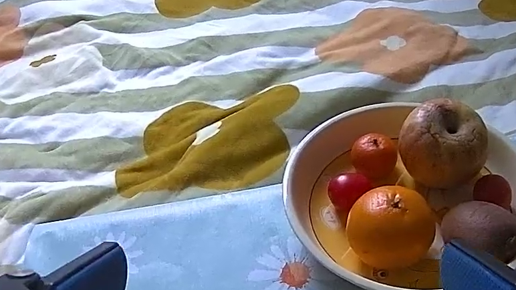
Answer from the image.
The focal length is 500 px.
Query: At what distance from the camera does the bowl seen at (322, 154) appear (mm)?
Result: 415
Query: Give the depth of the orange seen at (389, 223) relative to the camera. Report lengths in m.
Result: 0.313
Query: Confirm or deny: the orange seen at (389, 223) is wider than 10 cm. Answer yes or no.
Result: No.
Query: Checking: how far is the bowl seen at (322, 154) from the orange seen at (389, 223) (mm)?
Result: 115
